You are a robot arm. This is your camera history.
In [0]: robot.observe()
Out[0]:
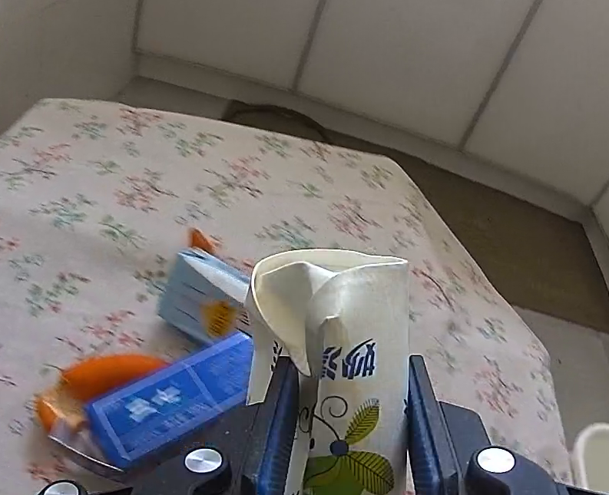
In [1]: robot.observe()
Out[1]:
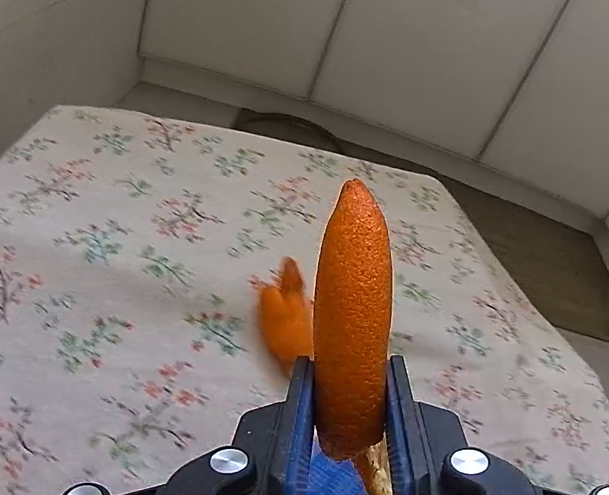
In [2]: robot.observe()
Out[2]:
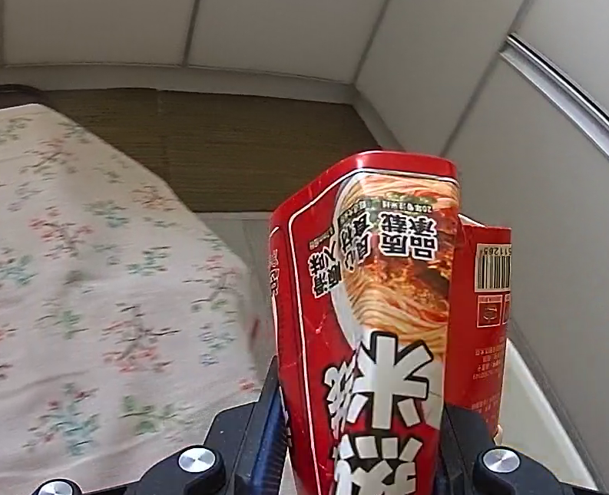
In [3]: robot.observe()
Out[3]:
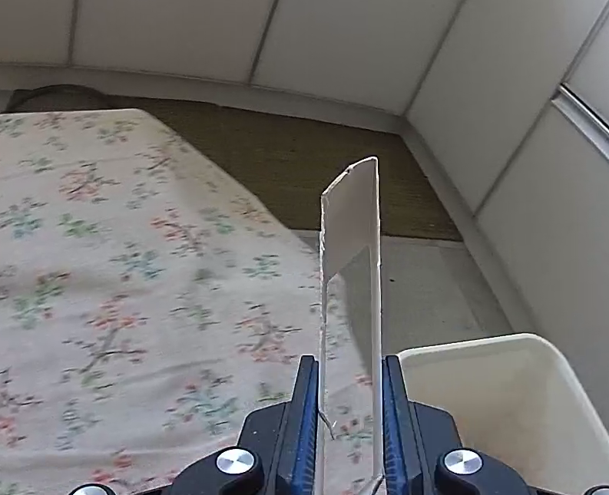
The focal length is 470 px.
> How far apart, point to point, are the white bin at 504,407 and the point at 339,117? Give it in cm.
84.5 cm.
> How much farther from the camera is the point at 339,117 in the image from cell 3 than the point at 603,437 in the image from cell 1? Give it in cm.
81.5 cm.
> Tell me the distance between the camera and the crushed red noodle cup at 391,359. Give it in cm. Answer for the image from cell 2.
7.2 cm.
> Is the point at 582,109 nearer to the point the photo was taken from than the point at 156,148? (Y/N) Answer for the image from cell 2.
Y.
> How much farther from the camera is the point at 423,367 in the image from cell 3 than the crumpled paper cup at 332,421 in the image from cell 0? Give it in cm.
28.6 cm.
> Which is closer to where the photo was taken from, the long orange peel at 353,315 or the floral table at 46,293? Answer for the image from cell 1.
The long orange peel.
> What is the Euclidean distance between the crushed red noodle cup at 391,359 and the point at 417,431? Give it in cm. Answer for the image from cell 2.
1.3 cm.
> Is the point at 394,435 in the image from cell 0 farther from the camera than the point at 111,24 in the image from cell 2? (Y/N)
N.
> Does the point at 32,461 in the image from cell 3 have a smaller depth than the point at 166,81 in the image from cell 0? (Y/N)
Y.
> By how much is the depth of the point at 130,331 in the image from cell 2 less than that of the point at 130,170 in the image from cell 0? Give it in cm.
12.5 cm.
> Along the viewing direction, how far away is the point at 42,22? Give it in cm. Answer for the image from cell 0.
61.1 cm.
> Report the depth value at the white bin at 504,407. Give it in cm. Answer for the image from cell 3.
46.9 cm.
